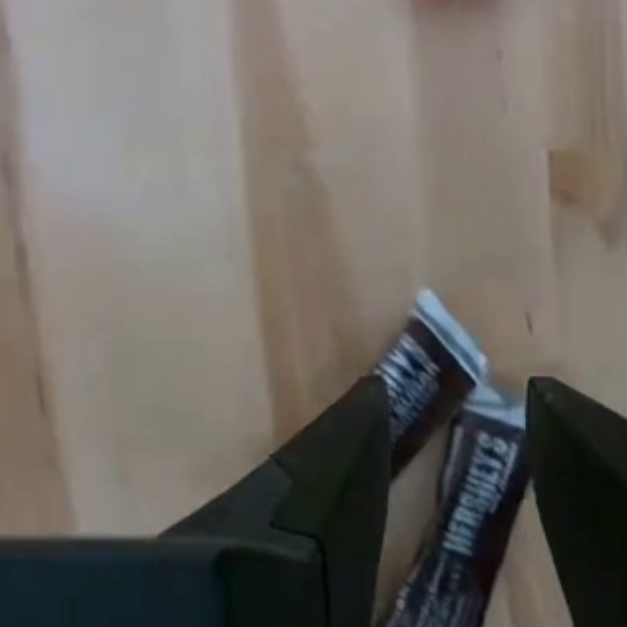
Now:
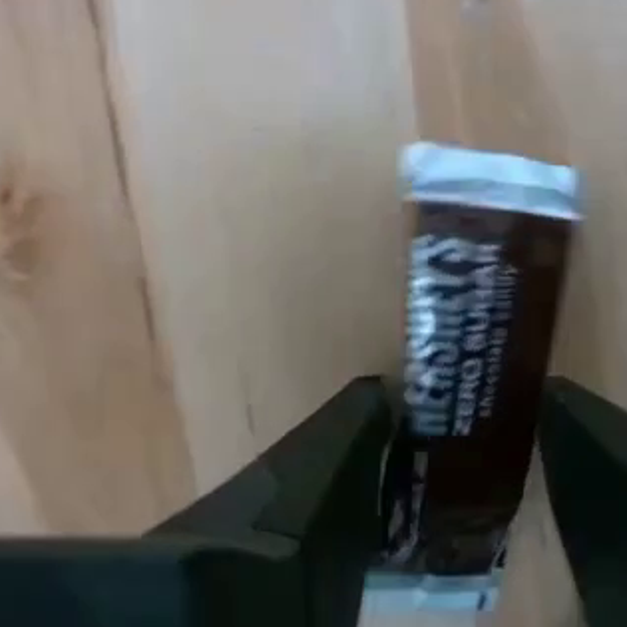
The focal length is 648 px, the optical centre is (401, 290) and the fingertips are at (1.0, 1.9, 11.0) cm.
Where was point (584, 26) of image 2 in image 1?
[363, 191]
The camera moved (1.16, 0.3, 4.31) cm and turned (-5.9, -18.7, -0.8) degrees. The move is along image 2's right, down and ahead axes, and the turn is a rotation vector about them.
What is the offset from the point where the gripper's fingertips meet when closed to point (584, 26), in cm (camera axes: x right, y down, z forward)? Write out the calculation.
Same point in image 1: (363, 191)
Lens distortion: small
Corrected for the turn = (363, 191) rotated by (5.9, 18.7, 0.8) degrees = (583, 117)
Shift in y = 117 - 26 = 91 px
Pixels from centre = 117 - 290 = -173 px
Depth = (focal length * move down - pixels from centre * move ahead) / shift = (648 * 0.3 - (-173) * 4.31) / 91 = (194.4 - (-745.63)) / 91 = 940.03 / 91 = 10.3 cm
Right of the camera = (x - centre x) * depth / focal length = (584 - 401) * 10.3 / 648 = 2.9 cm
Down from the camera = (y - centre y) * depth / focal length = (26 - 290) * 10.3 / 648 = -4.2 cm
From the fingertips = (right, down, depth) - fingertips = (2.9, -4.2, 10.3) - (1.0, 1.9, 11.0) = (1.9, -6.1, -0.7) cm
Between the fingers? no
